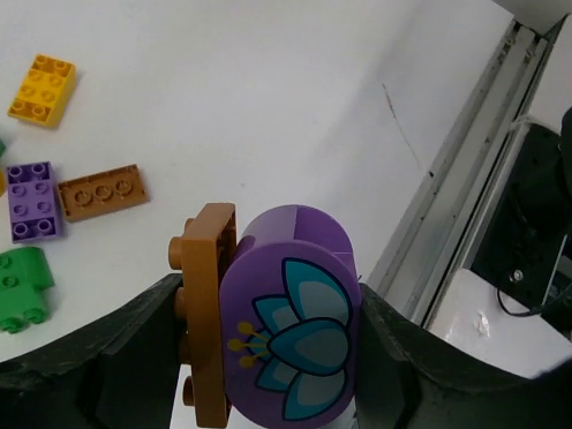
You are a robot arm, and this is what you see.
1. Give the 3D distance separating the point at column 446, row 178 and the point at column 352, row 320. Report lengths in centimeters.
37.4
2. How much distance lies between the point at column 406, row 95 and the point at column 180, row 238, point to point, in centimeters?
41.4
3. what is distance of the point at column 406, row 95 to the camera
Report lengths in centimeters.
48.1
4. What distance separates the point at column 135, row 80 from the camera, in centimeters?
41.9
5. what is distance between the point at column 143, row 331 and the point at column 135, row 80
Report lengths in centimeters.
36.7
